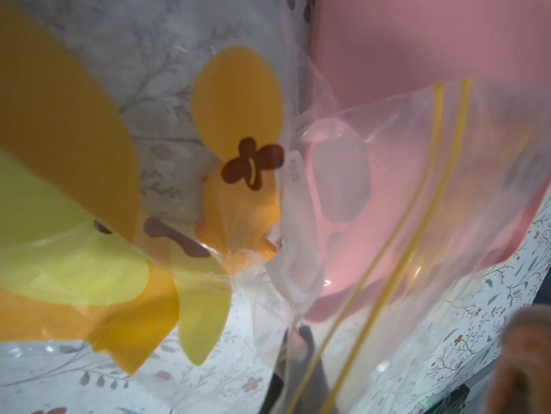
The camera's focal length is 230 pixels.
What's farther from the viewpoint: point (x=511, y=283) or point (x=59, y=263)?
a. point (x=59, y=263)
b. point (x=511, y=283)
b. point (x=511, y=283)

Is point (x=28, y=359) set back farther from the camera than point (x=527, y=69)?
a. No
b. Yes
a. No

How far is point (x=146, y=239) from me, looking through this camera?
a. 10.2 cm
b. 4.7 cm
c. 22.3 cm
a. 10.2 cm

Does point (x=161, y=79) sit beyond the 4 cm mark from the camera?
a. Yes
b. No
a. Yes

